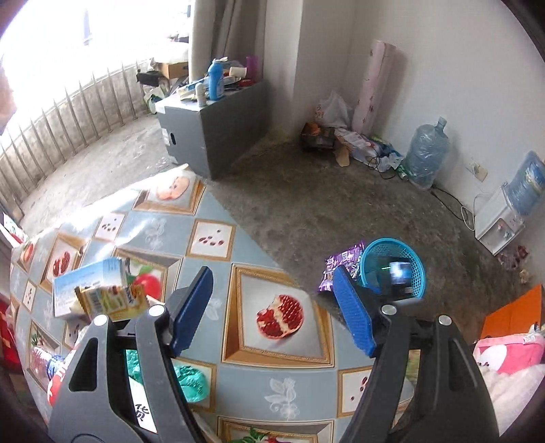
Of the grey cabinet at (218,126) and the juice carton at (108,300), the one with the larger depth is the grey cabinet.
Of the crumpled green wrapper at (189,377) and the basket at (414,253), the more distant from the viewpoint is the basket.
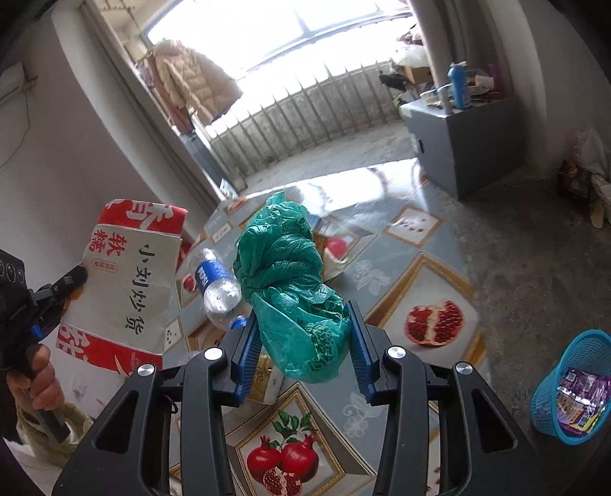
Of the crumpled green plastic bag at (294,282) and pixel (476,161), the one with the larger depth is pixel (476,161).
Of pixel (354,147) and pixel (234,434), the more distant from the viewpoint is pixel (354,147).
